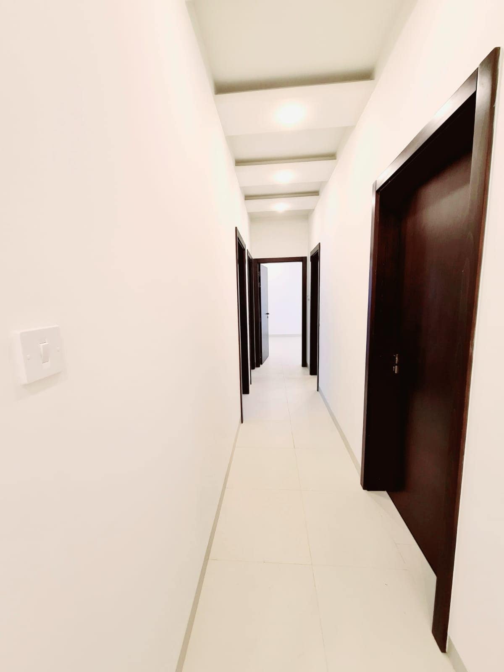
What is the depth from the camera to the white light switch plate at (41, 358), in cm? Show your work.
Opposite edges: (37, 328), (37, 382)
Real span across the view ≈ 9.0 cm
Span in the image = 382 - 328 = 54 px
Focal length ≈ 270 px
Depth = focal length · real span / span in the image = 270 · 9.0 / 54 = 45.0 cm
